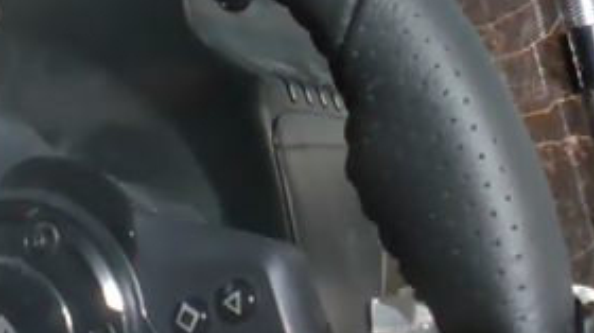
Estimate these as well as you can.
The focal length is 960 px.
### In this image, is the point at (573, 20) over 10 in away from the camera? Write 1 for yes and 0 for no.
1

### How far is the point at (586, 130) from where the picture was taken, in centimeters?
It's about 58.4 cm away.

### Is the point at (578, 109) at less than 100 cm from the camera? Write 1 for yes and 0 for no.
1

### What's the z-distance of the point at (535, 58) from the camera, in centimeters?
The point at (535, 58) sits about 57.1 cm away.

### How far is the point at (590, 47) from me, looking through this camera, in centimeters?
I'd say 57.3 cm.

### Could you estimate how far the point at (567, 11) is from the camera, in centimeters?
58.7 cm from the camera.

